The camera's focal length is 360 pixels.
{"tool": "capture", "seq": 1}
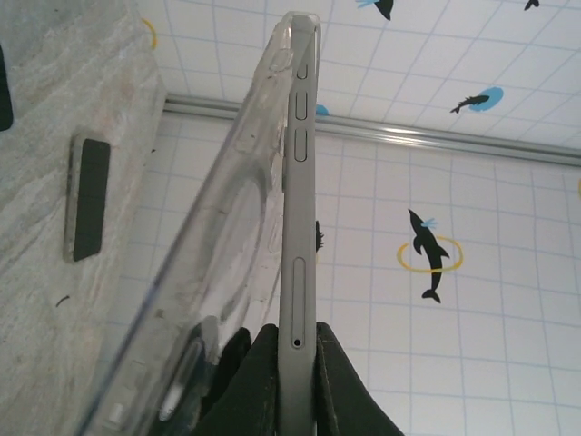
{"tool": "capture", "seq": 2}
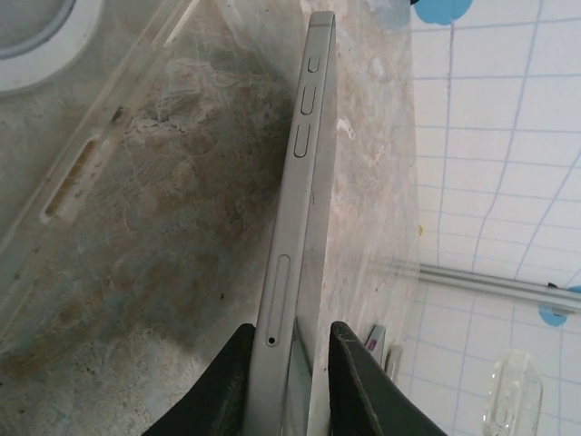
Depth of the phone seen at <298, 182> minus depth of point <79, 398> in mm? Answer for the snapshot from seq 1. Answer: -387
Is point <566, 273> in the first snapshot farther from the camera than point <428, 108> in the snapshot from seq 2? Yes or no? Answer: yes
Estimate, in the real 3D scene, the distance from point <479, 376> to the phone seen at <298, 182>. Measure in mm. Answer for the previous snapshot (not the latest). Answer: 710
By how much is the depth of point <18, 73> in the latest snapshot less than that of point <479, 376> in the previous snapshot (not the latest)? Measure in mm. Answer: 586
